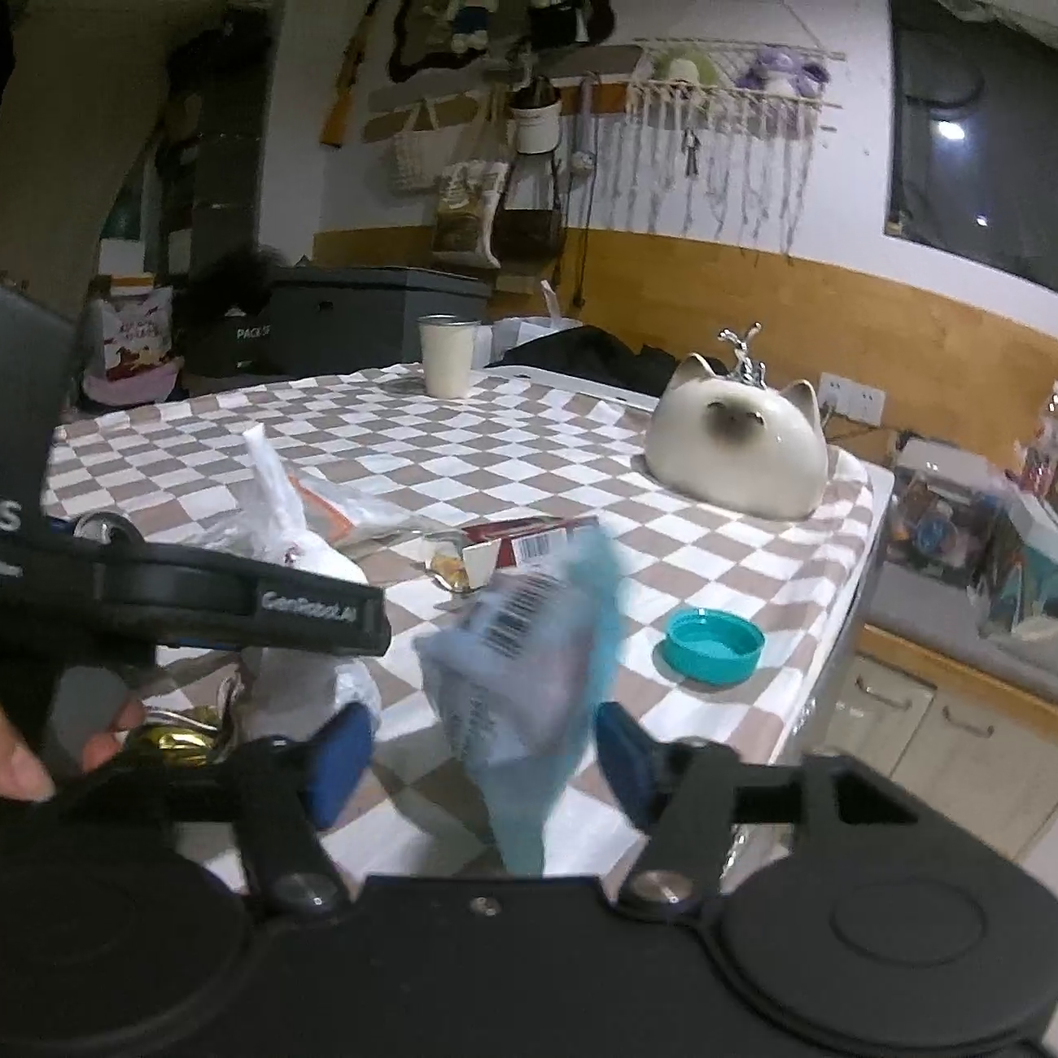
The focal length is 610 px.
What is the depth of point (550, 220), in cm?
155.3
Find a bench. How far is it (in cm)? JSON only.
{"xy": [345, 424], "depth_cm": 64.1}
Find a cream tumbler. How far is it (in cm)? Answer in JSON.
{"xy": [447, 356], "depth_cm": 76.1}
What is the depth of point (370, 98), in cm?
185.0
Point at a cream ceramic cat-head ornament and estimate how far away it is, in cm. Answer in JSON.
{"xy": [740, 452], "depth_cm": 48.1}
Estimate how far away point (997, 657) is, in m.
0.701
